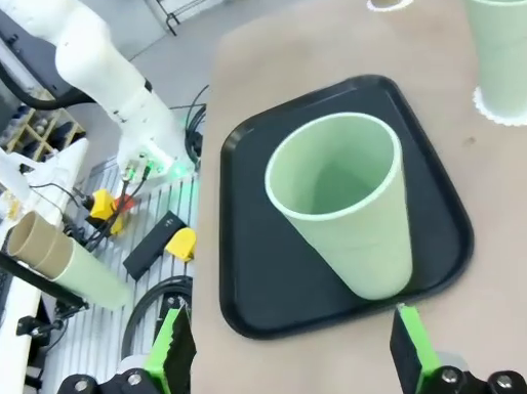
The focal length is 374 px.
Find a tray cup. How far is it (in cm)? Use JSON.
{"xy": [348, 215], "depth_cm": 20.2}
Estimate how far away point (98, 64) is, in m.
0.590
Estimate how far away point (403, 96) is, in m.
0.444
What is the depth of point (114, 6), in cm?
329.6
